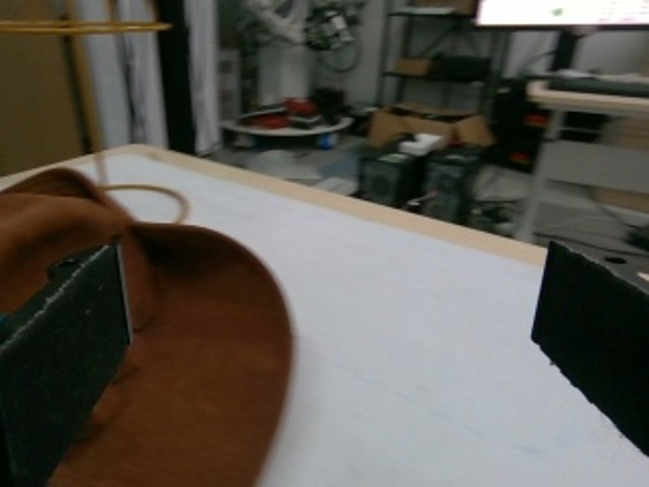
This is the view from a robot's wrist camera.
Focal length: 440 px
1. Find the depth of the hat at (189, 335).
26.4 cm
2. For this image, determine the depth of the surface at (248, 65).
304.6 cm
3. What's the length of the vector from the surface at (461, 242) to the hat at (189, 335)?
30.5 cm
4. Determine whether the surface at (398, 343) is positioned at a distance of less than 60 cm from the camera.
Yes
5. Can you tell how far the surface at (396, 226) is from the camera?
48.4 cm
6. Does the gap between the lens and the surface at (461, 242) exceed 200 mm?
Yes
